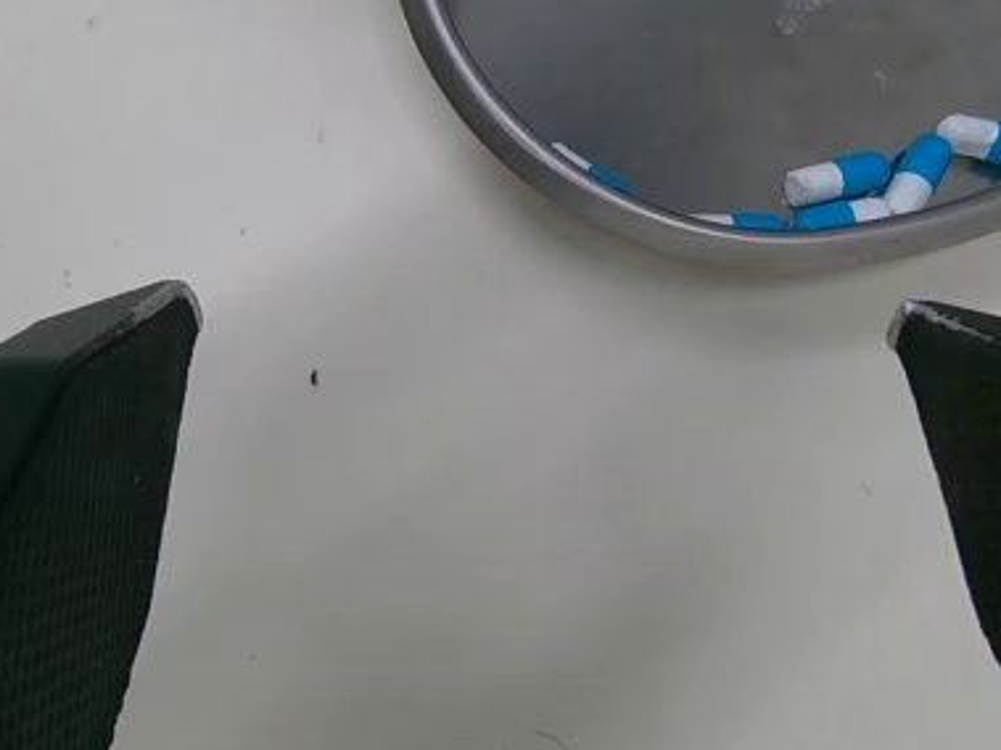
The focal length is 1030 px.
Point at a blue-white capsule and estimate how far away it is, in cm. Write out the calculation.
Position in the image: (857, 175)
Edge pixels: (786, 192), (891, 166)
Size in the image = √((891 − 786)² + (192 − 166)²) = 108 px
True size ≈ 2.0 cm
Distance = focal length × true size / size in the image = 1030 × 2.0 / 108 = 19.1 cm
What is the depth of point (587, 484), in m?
0.170
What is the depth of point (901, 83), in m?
0.197
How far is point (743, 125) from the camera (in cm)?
19.2
